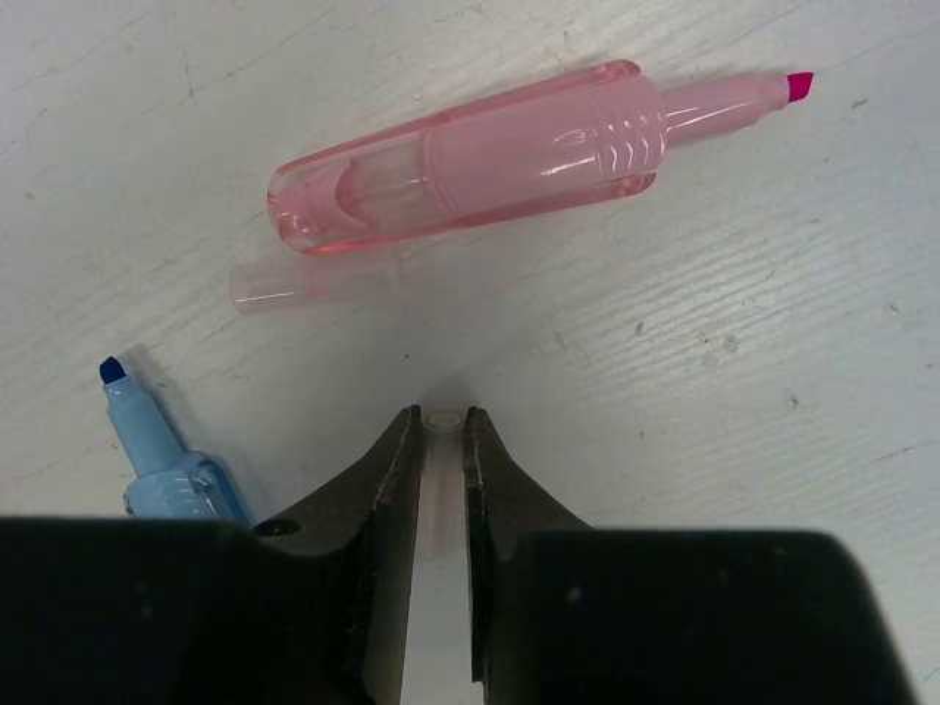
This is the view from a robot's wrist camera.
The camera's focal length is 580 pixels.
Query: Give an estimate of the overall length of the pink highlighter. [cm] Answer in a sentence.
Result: Physically, the pink highlighter is about 11.8 cm in length.
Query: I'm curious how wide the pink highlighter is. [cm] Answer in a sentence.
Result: The pink highlighter measures 2.5 cm across.
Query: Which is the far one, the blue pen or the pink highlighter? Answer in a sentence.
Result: Looking at the blue pen and the pink highlighter, the one further back is the blue pen.
